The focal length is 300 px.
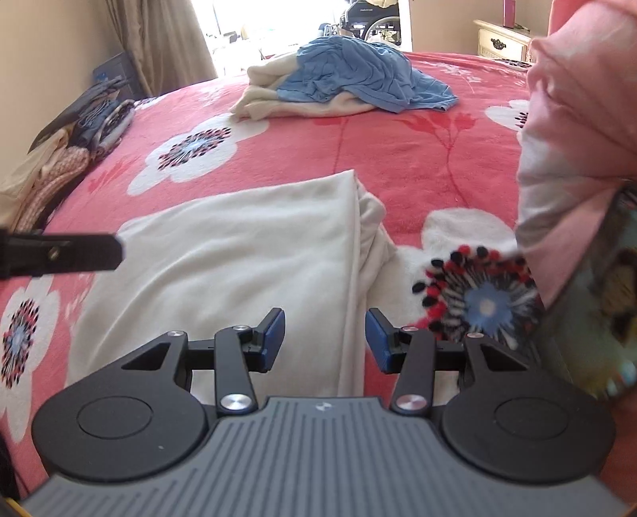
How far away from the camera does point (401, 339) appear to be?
0.310 ft

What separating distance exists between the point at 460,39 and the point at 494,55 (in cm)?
29.9

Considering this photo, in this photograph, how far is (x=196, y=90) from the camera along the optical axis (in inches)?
27.51

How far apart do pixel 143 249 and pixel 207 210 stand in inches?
2.60

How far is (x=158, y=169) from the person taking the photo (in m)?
0.402

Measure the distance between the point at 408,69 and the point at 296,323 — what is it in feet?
1.501

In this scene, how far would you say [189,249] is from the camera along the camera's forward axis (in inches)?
8.19

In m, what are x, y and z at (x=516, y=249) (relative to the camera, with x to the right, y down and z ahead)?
(0.158, -0.002, 0.208)

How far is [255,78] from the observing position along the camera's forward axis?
45.9 cm

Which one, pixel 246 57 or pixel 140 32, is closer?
pixel 140 32

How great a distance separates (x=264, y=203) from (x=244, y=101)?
31.6 centimetres

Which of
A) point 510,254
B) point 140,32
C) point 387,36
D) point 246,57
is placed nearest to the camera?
point 510,254

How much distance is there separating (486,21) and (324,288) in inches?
66.38

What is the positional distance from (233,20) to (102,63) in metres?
1.225

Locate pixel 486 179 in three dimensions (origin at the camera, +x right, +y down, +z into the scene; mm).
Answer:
(171, -77, 274)

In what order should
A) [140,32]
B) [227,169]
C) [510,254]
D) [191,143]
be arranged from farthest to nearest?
[140,32] > [191,143] > [227,169] > [510,254]

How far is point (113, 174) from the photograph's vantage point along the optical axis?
17.44 inches

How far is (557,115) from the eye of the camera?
0.353 ft

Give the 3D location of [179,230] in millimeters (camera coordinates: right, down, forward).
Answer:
(-119, -18, 226)

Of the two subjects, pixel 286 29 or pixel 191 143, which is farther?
pixel 286 29

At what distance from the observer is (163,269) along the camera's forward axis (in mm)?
195

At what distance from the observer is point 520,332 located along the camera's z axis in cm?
16.6

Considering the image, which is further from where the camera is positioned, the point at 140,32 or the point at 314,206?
the point at 140,32
